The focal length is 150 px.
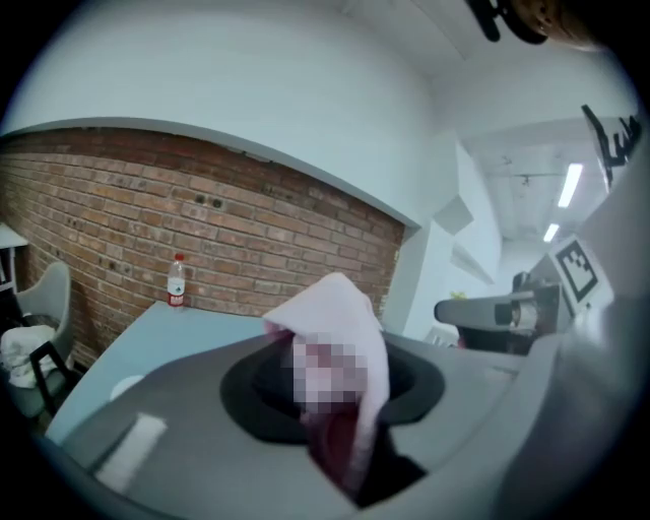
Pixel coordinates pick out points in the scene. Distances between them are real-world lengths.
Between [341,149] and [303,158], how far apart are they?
18.4cm

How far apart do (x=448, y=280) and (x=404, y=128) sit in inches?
63.72

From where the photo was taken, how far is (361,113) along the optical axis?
0.583 meters

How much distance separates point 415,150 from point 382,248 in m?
0.681

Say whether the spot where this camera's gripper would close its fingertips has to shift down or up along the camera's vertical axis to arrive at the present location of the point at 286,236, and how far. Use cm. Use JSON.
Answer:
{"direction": "up", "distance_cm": 13.4}

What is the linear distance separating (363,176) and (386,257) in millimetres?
536

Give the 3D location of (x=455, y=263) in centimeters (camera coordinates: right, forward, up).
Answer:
(156.8, 153.6, -11.0)

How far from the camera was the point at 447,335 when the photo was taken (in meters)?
0.899

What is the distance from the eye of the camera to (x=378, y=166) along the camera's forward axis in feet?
2.171

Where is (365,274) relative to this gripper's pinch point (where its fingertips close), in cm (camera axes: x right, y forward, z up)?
(22.2, 77.4, -6.6)

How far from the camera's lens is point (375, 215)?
0.863 m

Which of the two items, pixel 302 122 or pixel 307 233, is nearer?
pixel 302 122

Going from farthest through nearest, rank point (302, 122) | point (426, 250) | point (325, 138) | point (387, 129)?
point (426, 250) → point (387, 129) → point (325, 138) → point (302, 122)

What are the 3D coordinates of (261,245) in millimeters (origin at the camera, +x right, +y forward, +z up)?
(-270, 614, 39)

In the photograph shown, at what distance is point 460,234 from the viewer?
3.765ft

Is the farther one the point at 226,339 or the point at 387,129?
the point at 387,129

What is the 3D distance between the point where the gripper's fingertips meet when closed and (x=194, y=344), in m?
0.529

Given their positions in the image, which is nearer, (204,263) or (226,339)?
(226,339)

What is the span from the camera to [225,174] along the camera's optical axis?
1.670 ft

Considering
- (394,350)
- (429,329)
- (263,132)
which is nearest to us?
(394,350)

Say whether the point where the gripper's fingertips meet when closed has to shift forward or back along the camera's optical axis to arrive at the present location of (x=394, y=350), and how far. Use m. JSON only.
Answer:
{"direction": "back", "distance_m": 0.034}

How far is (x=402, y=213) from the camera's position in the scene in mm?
777

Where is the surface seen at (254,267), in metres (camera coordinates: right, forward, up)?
(-0.302, 0.610, -0.055)

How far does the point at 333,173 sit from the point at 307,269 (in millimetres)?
439

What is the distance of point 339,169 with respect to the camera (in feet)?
1.885

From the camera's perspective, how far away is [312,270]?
0.730m

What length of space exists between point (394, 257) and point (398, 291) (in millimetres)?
232
